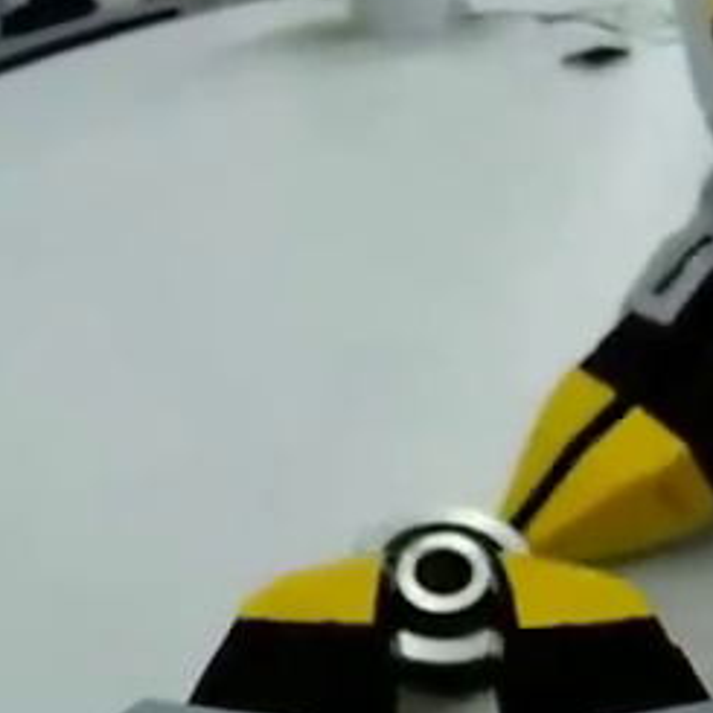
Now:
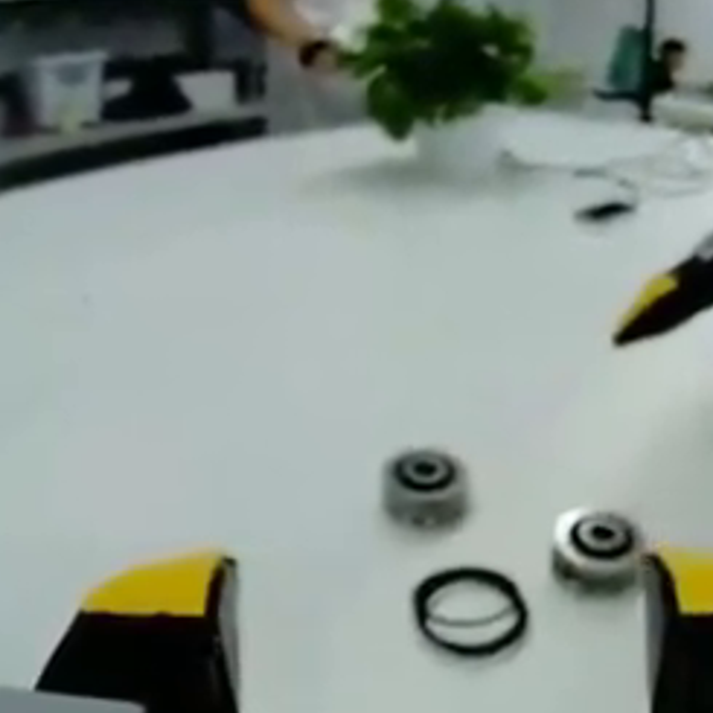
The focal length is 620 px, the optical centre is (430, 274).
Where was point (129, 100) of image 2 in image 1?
[29, 10]
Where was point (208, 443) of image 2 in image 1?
[42, 505]
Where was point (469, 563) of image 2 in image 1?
out of view
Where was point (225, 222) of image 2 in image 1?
[110, 112]
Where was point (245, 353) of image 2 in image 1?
[113, 304]
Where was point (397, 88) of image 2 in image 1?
out of view
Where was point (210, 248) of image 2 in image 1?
[86, 147]
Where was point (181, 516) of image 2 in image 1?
[5, 686]
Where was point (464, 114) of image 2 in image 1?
out of view
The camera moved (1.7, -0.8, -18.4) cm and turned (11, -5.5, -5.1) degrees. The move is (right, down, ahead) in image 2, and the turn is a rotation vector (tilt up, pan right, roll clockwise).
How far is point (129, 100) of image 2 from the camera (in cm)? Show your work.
Same point in image 1: (29, 10)
Lens distortion: too large to triangulate
Depth ≈ 237.4 cm
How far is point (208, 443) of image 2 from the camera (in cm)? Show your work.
Same point in image 1: (42, 505)
Lens distortion: too large to triangulate
Depth ≈ 33.3 cm
